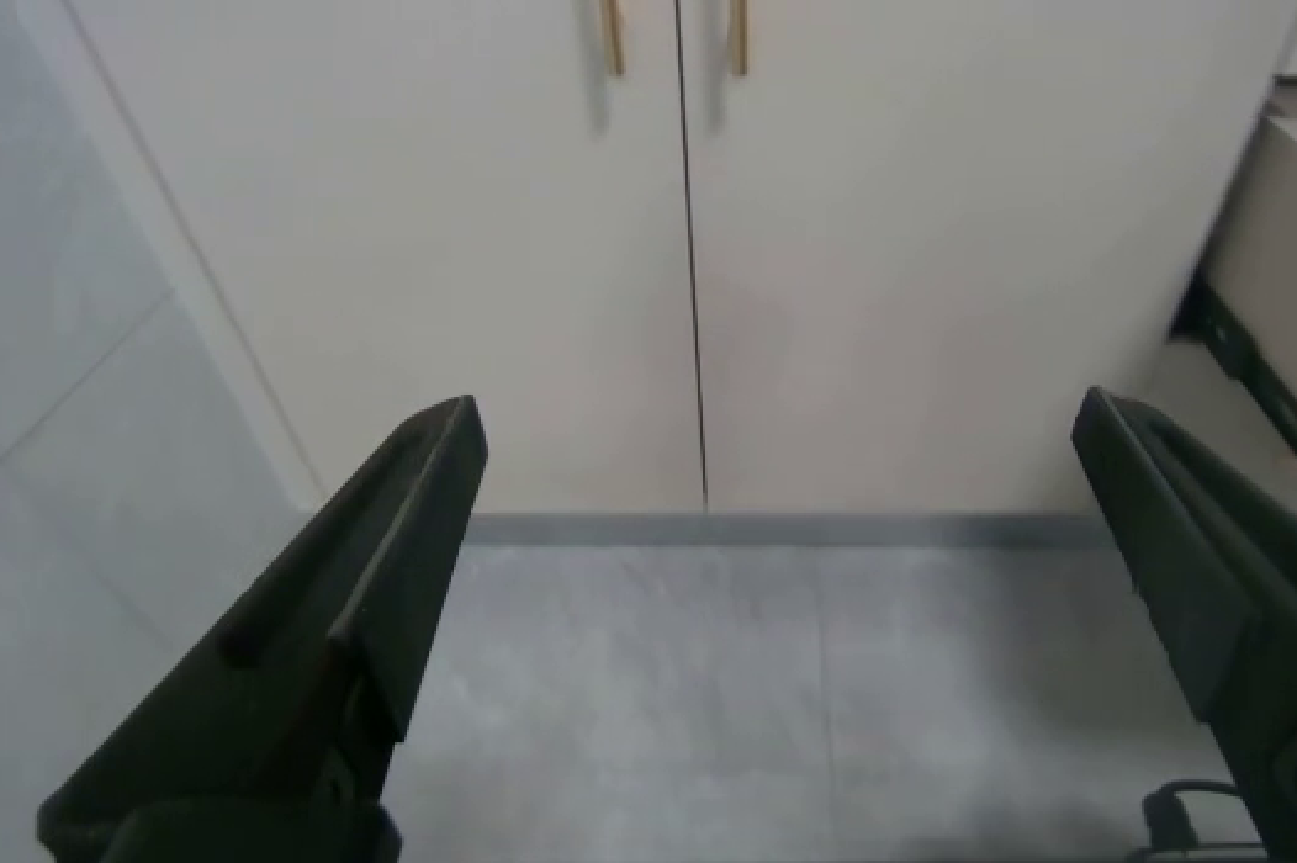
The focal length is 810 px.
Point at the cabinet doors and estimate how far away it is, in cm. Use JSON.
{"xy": [925, 250], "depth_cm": 64.6}
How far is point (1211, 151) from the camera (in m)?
0.58
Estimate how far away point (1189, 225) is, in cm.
62.4
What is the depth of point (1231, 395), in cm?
74.1
